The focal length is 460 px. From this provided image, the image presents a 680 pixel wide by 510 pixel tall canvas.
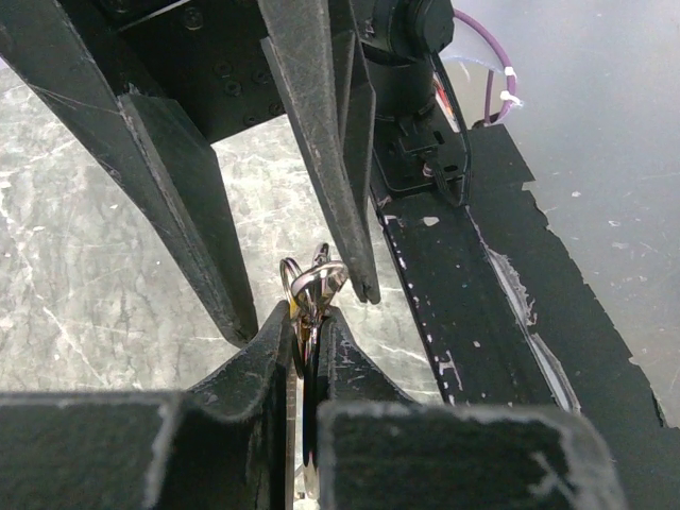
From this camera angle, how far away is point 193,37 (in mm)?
129

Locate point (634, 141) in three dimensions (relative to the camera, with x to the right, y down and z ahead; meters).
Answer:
(0.238, -0.091, 0.371)

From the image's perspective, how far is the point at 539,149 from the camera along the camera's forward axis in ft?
1.230

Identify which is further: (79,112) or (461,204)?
(461,204)

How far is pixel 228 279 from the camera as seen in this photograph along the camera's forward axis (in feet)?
0.394

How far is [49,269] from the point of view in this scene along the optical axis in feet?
1.184

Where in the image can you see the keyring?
(308,281)

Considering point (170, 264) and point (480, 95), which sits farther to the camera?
point (480, 95)

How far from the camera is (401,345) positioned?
302 mm

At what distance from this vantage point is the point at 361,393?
78mm

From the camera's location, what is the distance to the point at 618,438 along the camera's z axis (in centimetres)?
25.7

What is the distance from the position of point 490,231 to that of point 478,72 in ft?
0.593

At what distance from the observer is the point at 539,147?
0.377 metres

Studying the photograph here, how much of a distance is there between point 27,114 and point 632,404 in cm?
58.7

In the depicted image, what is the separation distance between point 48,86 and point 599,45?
489 millimetres

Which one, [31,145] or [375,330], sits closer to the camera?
[375,330]

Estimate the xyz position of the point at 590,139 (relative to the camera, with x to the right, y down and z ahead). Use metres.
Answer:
(0.205, -0.094, 0.377)

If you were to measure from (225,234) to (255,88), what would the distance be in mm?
54
